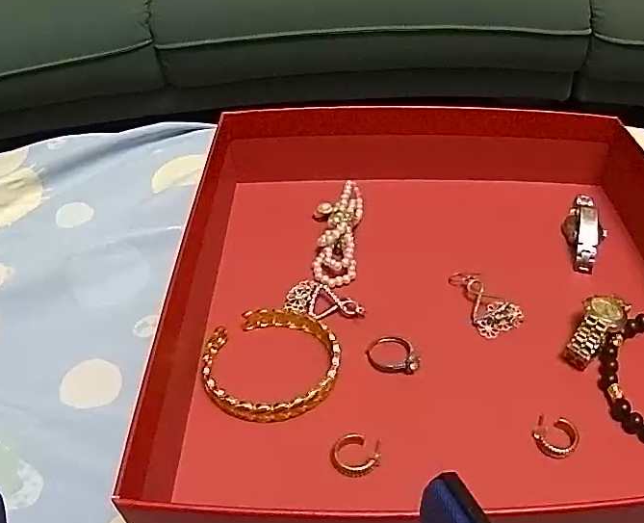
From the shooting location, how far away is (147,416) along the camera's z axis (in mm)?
185

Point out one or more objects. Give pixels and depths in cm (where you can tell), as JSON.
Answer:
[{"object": "pearl strand", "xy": [340, 247]}, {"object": "silver watch", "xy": [582, 234], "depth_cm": 29.7}]

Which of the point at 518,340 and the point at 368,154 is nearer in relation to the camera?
the point at 518,340

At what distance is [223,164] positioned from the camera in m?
0.327

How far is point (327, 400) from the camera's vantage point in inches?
9.38

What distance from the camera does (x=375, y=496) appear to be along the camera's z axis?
204 millimetres

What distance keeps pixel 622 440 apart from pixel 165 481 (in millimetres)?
183

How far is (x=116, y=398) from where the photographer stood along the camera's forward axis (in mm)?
243

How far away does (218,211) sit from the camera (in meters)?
0.310

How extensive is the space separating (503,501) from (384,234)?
0.160 metres

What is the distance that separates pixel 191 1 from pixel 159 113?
211mm

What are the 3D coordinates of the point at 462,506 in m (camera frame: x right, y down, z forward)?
(0.026, 0.041, 0.095)

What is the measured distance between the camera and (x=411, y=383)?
0.800ft

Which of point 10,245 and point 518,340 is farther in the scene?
point 10,245

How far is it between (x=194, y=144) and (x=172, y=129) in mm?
26

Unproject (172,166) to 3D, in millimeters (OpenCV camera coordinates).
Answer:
(-99, -65, 390)

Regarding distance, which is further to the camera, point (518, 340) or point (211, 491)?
point (518, 340)

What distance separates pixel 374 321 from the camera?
27.2 centimetres
